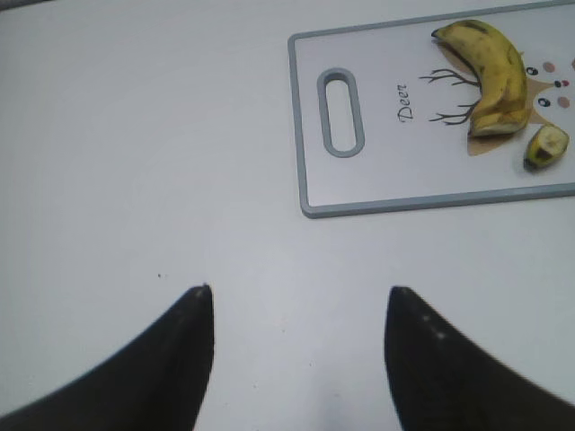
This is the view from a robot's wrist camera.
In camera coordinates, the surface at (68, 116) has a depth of 19.8 in.
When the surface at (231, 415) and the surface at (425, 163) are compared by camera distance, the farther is the surface at (425, 163).
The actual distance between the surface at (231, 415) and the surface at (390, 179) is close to 9.6 in.
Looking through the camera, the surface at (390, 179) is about 16.3 in away.
